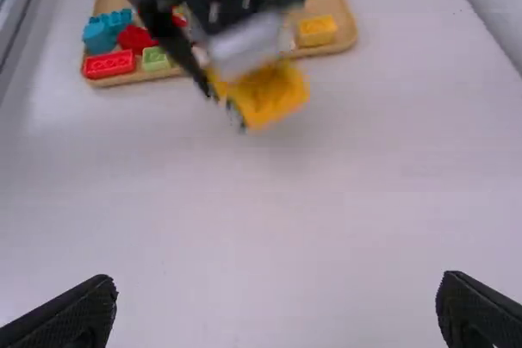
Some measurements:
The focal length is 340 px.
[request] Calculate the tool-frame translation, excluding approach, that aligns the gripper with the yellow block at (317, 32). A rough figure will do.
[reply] 0.05 meters to the right, 0.04 meters up
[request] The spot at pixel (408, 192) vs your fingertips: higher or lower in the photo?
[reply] higher
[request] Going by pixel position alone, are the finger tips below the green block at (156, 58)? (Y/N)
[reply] Y
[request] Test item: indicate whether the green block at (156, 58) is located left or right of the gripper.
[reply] left
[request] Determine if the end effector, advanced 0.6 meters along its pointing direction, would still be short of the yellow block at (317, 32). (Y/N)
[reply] N
